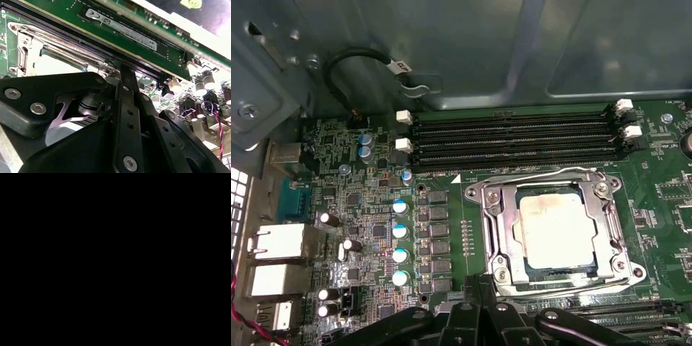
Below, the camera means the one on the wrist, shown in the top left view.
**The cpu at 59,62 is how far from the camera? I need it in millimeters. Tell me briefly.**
The depth of the cpu at 59,62 is 154 mm.

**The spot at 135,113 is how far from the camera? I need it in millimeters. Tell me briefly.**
The depth of the spot at 135,113 is 96 mm.

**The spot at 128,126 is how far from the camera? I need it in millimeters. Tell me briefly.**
The depth of the spot at 128,126 is 83 mm.

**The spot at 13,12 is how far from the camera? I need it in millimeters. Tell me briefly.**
The depth of the spot at 13,12 is 128 mm.

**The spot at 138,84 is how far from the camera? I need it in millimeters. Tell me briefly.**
The depth of the spot at 138,84 is 165 mm.

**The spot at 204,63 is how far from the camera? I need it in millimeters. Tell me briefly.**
The depth of the spot at 204,63 is 140 mm.

